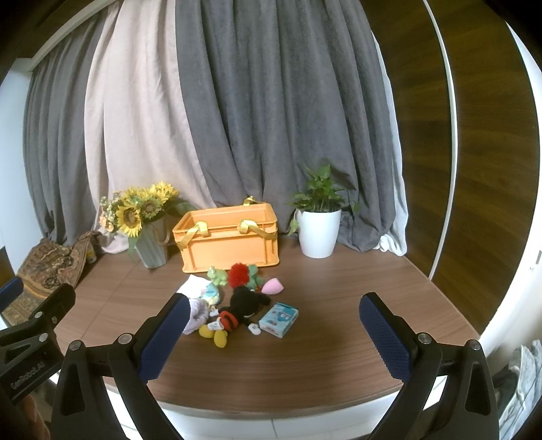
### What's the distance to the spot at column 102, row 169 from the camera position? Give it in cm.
58.9

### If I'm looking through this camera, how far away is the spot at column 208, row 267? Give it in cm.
57.8

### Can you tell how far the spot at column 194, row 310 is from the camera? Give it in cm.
36.7

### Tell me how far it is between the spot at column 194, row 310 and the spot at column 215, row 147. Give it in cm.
49.0

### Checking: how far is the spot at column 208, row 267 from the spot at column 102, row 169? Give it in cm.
60.6

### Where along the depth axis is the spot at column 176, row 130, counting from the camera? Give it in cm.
60.4

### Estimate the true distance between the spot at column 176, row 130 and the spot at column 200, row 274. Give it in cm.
49.2

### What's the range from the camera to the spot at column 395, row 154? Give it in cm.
54.3

